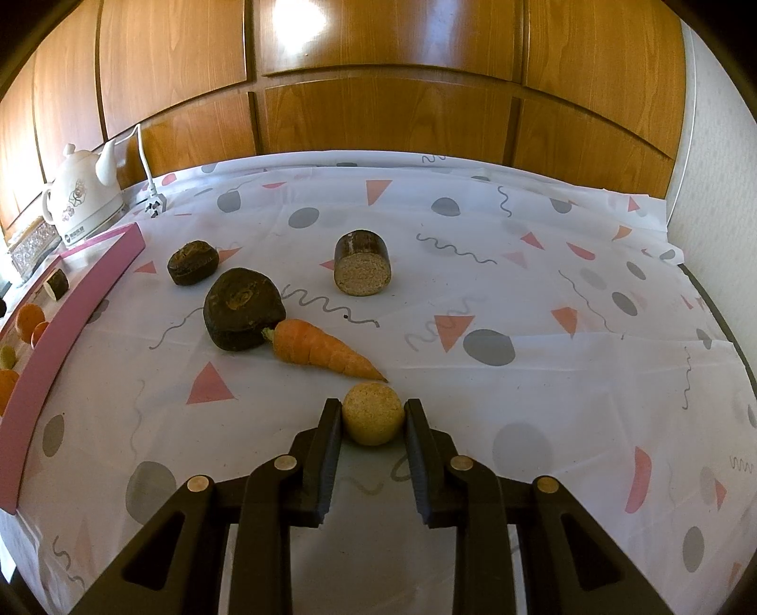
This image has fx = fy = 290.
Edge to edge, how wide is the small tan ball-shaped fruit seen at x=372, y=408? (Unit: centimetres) approx. 2.4 centimetres
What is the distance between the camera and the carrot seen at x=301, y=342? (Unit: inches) approx. 5.3 inches
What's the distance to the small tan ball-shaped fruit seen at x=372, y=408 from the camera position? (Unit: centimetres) approx. 10.7 centimetres
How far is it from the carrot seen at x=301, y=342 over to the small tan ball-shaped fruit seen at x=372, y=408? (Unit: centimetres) approx. 4.9 centimetres
